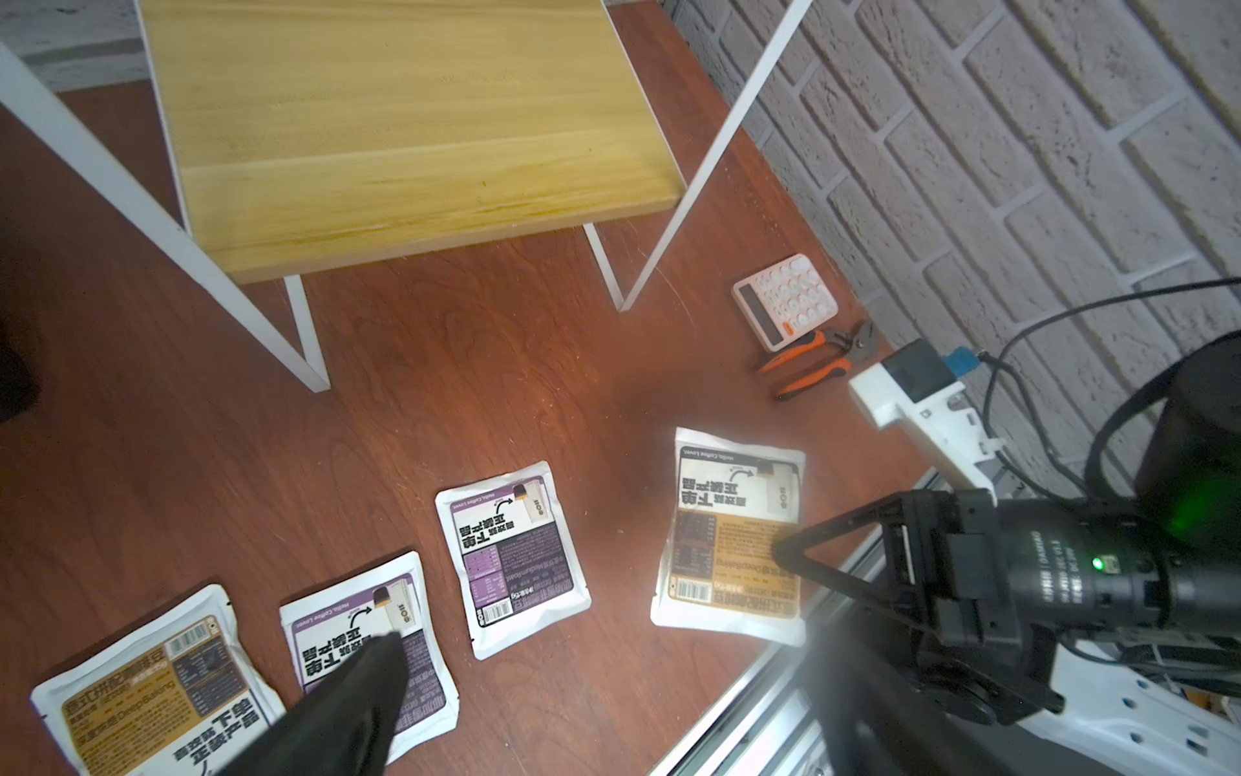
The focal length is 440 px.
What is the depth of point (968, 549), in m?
0.20
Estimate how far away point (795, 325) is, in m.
0.51
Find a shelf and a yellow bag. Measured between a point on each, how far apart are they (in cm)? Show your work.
Shelf: pixel (404, 134), depth: about 25.9 cm
Yellow bag: pixel (160, 685), depth: about 27.4 cm
Offset across the image: about 35.6 cm
Depth offset = 27.4 - 25.9 = 1.5 cm
Distance = sqrt(offset across the image^2 + depth offset^2) = sqrt(35.6^2 + 1.5^2) = 35.6 cm
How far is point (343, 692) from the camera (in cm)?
7.2
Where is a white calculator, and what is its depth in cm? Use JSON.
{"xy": [785, 303], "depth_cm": 51.3}
